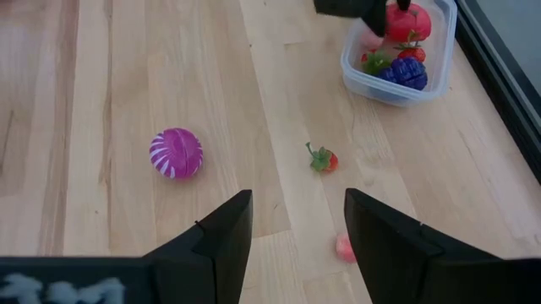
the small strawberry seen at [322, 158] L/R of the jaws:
Right
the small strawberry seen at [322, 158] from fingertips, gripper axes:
4.5 cm right; 5.7 cm down; 19.1 cm forward
